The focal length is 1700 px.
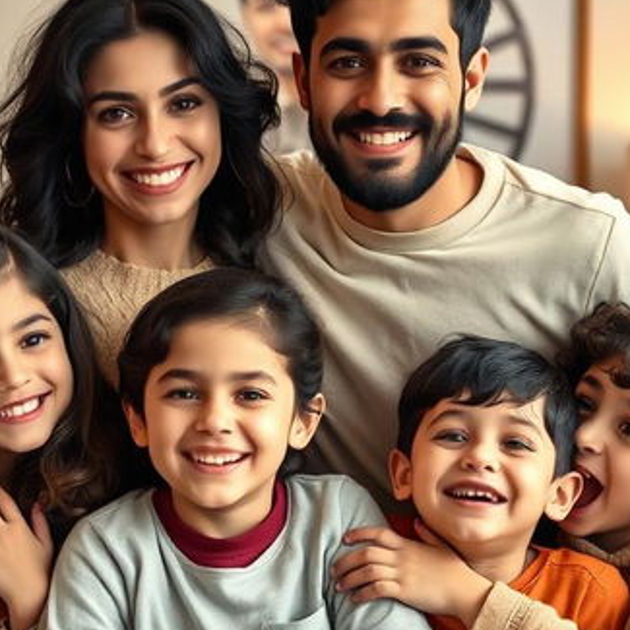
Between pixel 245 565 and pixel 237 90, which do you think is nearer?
pixel 245 565

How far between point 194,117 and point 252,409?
1.65 feet

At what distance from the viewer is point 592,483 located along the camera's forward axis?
6.73 feet

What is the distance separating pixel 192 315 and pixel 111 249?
44 centimetres

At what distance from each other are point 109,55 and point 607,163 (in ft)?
9.14

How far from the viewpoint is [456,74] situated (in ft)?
7.22

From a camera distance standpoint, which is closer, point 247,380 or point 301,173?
point 247,380

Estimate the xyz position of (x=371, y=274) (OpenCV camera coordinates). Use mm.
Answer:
(74, -54, 2247)

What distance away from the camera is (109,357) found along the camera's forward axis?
87.6 inches

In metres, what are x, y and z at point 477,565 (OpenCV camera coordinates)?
(0.19, 0.29, 2.00)

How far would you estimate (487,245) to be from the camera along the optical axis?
7.31ft

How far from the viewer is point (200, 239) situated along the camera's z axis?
92.3 inches

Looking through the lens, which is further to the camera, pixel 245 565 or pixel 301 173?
pixel 301 173

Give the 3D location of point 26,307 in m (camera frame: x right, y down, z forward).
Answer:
(-0.34, -0.01, 2.01)

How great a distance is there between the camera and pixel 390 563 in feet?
6.19

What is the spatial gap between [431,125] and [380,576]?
1.99ft

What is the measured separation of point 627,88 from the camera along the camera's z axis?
4.77 metres

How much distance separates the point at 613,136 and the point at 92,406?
118 inches

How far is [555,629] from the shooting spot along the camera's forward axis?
1.87 m

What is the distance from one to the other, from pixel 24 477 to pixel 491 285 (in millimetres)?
646

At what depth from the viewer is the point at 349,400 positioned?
225cm
